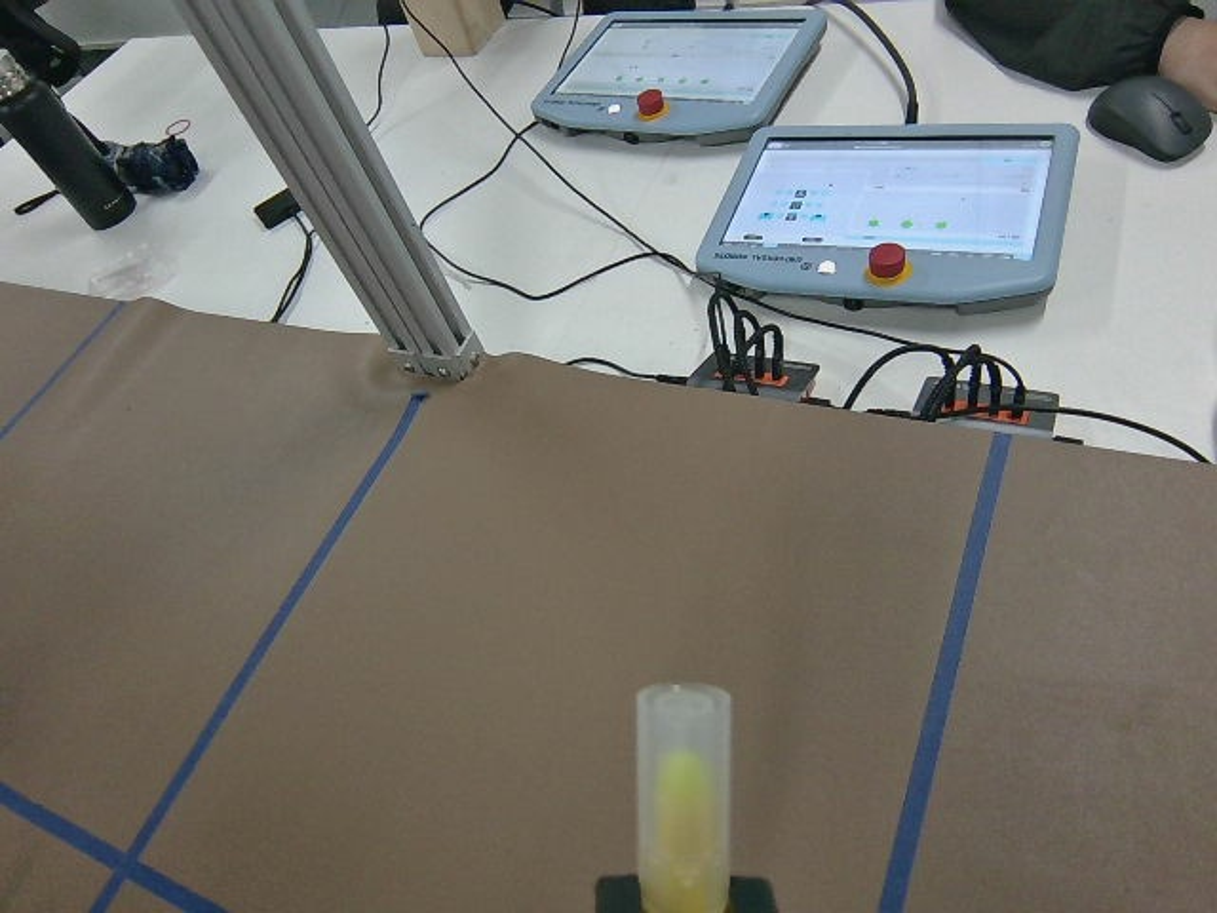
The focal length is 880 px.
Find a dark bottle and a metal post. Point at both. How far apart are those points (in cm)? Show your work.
Dark bottle: at (35, 115), depth ≈ 106.0 cm
Metal post: at (263, 46), depth ≈ 46.8 cm
Gap in the image plane ≈ 54.8 cm
Depth gap = 106.0 - 46.8 = 59.2 cm
Straight-line distance = √(gap in the image plane² + depth gap²) = √(54.8² + 59.2²) = 80.7 cm
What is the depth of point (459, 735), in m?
0.493
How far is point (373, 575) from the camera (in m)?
0.576
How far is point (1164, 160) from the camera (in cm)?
75.9
